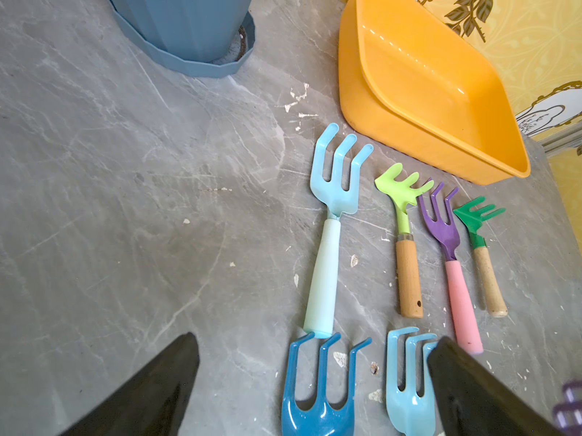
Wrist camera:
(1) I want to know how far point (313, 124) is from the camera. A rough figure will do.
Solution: ~30 centimetres.
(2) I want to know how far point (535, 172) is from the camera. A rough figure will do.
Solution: ~55 centimetres.
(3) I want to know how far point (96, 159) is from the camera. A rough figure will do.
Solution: ~20 centimetres.
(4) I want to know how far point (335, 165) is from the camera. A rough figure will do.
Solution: ~29 centimetres.
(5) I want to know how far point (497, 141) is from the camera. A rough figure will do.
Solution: ~42 centimetres.
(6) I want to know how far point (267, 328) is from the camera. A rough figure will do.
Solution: ~21 centimetres.
